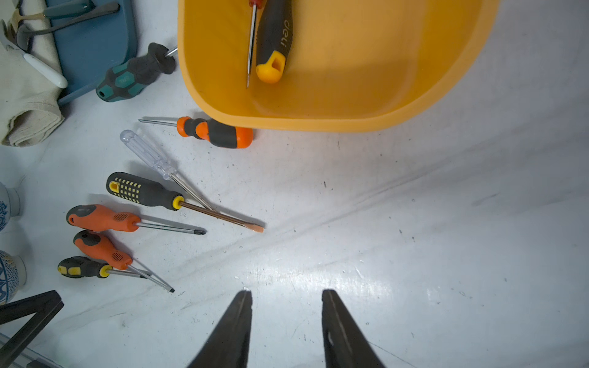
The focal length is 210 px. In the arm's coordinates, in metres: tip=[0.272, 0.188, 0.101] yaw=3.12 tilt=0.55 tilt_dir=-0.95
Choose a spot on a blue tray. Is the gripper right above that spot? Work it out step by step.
Blue tray: at (97, 44)
Spot straight below the gripper: (322, 243)
Offset right in the image ≈ -0.284 m
Offset up in the image ≈ 0.209 m
Image right, in the arm's axes = (cos(yaw), sin(yaw)) = (cos(3.12), sin(3.12)) = (-1.000, 0.022)
Image up, in the arm's axes = (-sin(yaw), cos(yaw)) = (-0.022, -1.000)
Move = offset right × image right + offset up × image up = -0.284 × (-1.000, 0.022) + 0.209 × (-0.022, -1.000) = (0.279, -0.215) m
Target = tip + move = (0.272, 0.188) + (0.279, -0.215) = (0.551, -0.027) m
Length of the move = √(0.279² + (-0.215)²) = 0.352 m
Lined up (within 0.02 m)? 0.352 ≥ 0.02, so no
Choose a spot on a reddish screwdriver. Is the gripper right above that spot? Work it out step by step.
Reddish screwdriver: at (224, 136)
Spot straight below the gripper: (322, 243)
Offset right in the image ≈ -0.080 m
Offset up in the image ≈ 0.086 m
Image right, in the arm's axes = (cos(yaw), sin(yaw)) = (cos(3.12), sin(3.12)) = (-1.000, 0.022)
Image up, in the arm's axes = (-sin(yaw), cos(yaw)) = (-0.022, -1.000)
Move = offset right × image right + offset up × image up = -0.080 × (-1.000, 0.022) + 0.086 × (-0.022, -1.000) = (0.078, -0.088) m
Target = tip + move = (0.272, 0.188) + (0.078, -0.088) = (0.350, 0.100) m
Length of the move = √(0.078² + (-0.088)²) = 0.118 m
Lined up (within 0.02 m)? 0.118 ≥ 0.02, so no
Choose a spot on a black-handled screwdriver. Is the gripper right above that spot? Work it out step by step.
Black-handled screwdriver: at (132, 75)
Spot straight below the gripper: (322, 243)
Offset right in the image ≈ -0.190 m
Offset up in the image ≈ 0.149 m
Image right, in the arm's axes = (cos(yaw), sin(yaw)) = (cos(3.12), sin(3.12)) = (-1.000, 0.022)
Image up, in the arm's axes = (-sin(yaw), cos(yaw)) = (-0.022, -1.000)
Move = offset right × image right + offset up × image up = -0.190 × (-1.000, 0.022) + 0.149 × (-0.022, -1.000) = (0.187, -0.153) m
Target = tip + move = (0.272, 0.188) + (0.187, -0.153) = (0.459, 0.035) m
Length of the move = √(0.187² + (-0.153)²) = 0.242 m
Lined up (within 0.02 m)? 0.242 ≥ 0.02, so no
